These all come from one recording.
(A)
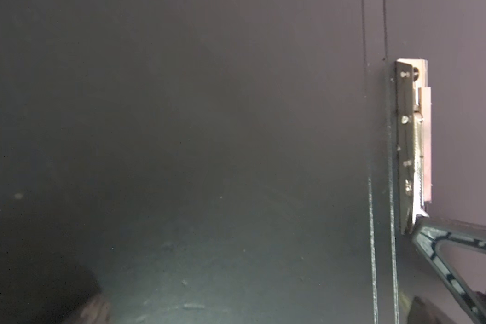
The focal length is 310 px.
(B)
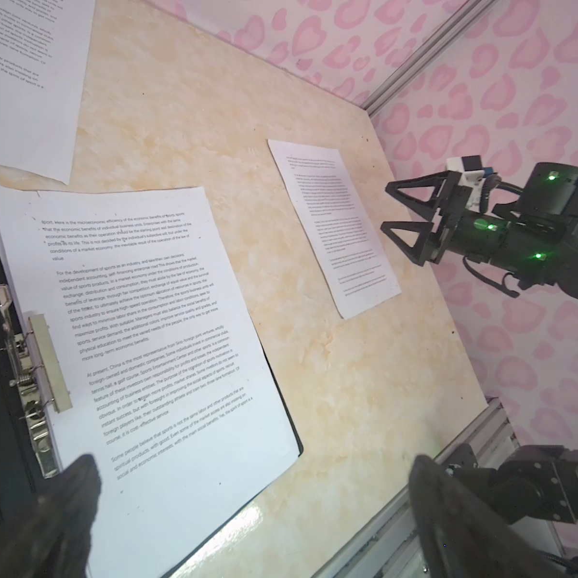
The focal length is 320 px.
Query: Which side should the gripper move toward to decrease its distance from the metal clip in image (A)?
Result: right
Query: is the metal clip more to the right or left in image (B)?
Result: left
